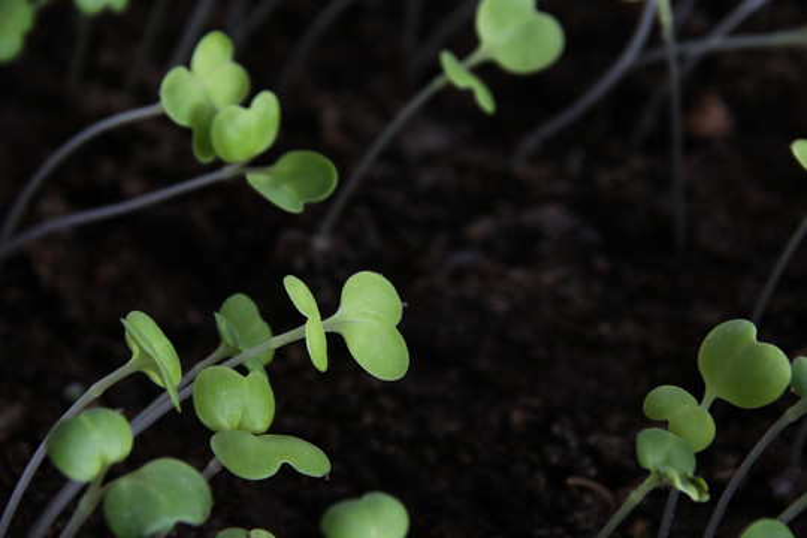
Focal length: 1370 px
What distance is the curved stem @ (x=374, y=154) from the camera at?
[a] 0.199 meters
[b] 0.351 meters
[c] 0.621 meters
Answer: a
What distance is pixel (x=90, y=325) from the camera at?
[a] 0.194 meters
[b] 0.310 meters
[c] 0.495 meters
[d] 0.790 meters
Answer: a
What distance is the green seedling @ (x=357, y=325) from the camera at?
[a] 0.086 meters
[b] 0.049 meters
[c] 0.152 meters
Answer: c
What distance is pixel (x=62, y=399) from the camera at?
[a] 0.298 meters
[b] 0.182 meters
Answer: b
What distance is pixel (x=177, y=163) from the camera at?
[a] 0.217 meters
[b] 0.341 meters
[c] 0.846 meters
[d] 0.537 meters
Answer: a
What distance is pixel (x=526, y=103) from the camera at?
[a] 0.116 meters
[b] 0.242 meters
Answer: b
